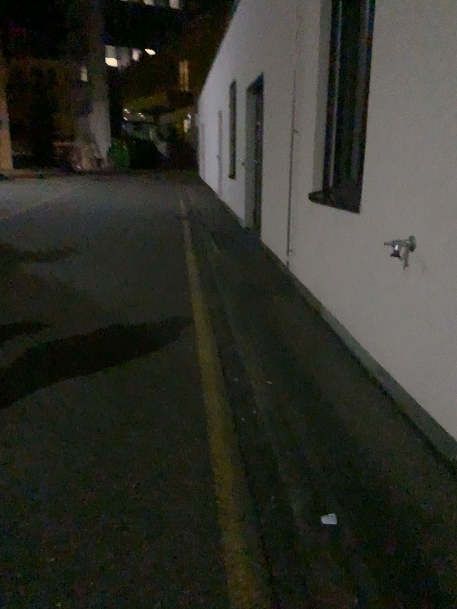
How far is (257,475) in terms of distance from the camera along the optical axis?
2.19 metres

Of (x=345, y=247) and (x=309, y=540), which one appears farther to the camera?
(x=345, y=247)

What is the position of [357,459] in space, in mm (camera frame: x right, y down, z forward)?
(573, 714, 2230)

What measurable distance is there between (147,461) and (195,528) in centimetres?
48

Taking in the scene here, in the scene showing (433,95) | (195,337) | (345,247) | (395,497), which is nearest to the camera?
(395,497)

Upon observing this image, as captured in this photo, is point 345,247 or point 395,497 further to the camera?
point 345,247

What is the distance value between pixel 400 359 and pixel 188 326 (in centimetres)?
182

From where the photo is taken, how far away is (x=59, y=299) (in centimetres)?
447

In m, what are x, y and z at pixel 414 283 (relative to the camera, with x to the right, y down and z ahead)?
(0.91, -0.07, 2.46)

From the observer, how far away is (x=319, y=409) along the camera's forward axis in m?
2.68

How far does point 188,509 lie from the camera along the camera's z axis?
1.97 meters

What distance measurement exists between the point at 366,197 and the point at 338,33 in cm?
173

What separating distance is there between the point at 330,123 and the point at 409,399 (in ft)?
8.29

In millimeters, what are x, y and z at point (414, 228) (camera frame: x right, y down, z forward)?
(908, -338, 2453)

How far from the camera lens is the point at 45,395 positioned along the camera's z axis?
9.39 ft

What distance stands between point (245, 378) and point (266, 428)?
23.1 inches

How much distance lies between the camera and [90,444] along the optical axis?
238 centimetres

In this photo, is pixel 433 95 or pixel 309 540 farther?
pixel 433 95

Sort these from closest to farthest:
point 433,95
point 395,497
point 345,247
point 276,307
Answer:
point 395,497
point 433,95
point 345,247
point 276,307

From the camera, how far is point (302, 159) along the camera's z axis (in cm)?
452

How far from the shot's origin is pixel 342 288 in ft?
11.7

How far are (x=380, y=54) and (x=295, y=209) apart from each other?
2.14 m

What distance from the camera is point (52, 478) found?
6.99 ft
